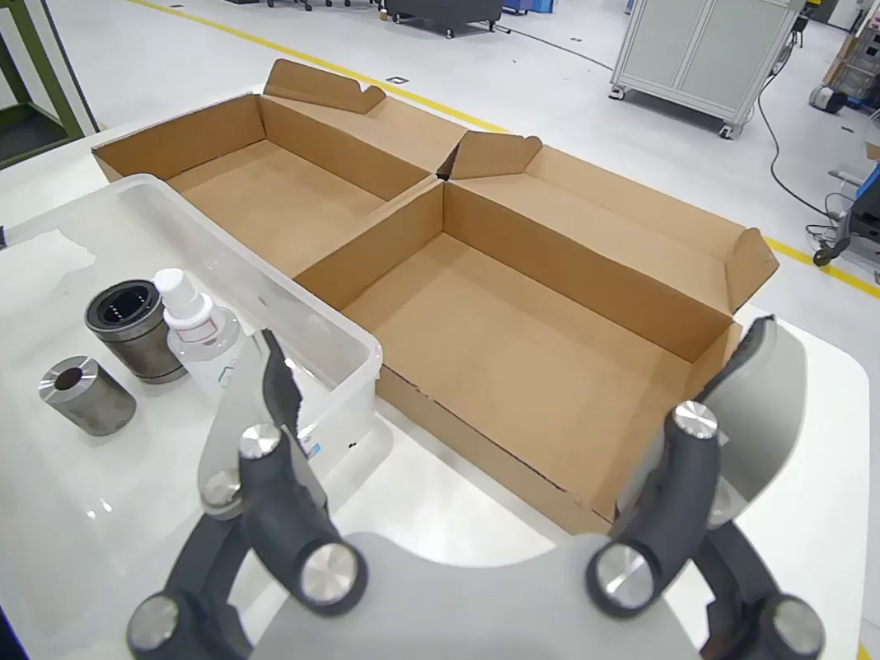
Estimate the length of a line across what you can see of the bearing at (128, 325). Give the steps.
True size ≈ 7.9 cm
Endpoints: (115, 284), (146, 382)
Size in pixels = √((146 - 115)² + (382 - 284)²) = 103 px
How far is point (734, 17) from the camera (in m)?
2.303
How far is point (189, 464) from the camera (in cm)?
28.0
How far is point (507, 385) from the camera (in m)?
0.355
